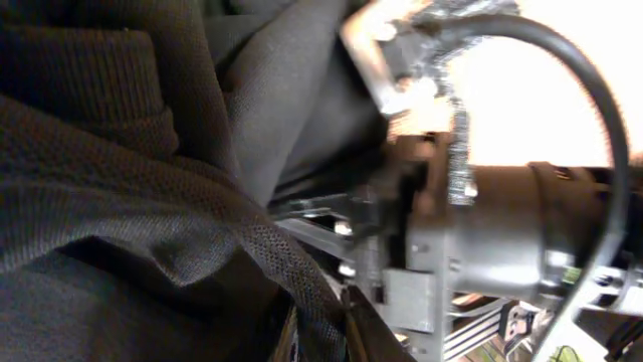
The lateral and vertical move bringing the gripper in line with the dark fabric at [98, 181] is 5 cm left and 4 cm up.
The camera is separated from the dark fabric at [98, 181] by 7 cm.
